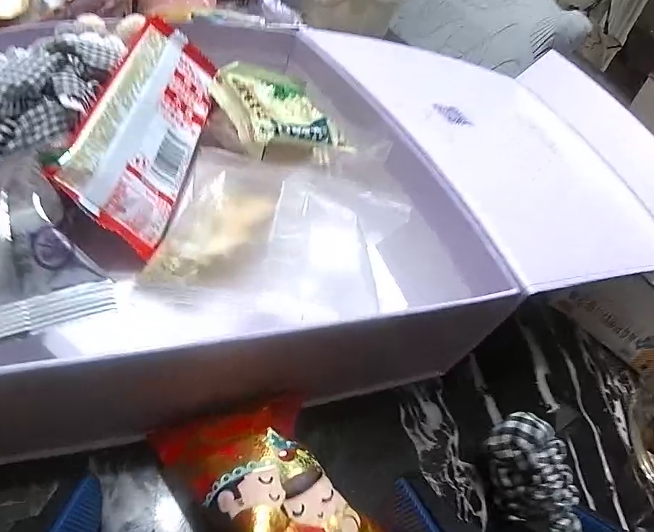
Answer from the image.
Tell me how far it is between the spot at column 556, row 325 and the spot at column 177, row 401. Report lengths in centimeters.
24.0
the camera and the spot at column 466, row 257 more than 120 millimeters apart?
yes
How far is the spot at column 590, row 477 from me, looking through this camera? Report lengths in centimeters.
18.8
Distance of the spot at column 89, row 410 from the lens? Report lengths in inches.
3.7
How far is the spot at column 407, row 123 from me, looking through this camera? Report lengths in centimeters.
20.4
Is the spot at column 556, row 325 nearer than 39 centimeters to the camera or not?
yes
